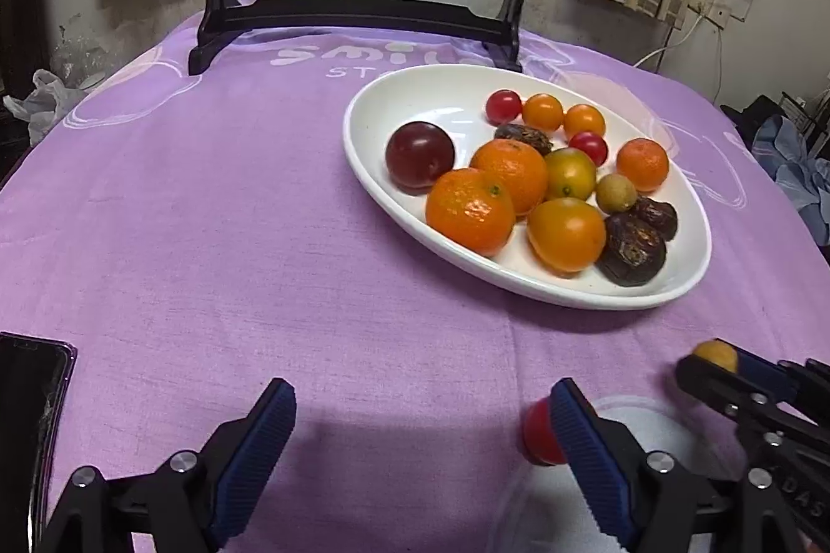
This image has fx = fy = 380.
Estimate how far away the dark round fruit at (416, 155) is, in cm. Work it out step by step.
True size ≈ 3.8 cm
Opposite edges: (390, 176), (445, 132)
Apparent size = √((445 − 390)² + (176 − 132)²) = 70 px
Depth = focal length × true size ÷ apparent size = 380 × 3.8 ÷ 70 = 20.6 cm
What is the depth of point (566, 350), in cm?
17.5
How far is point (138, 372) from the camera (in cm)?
13.4
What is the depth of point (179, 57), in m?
0.32
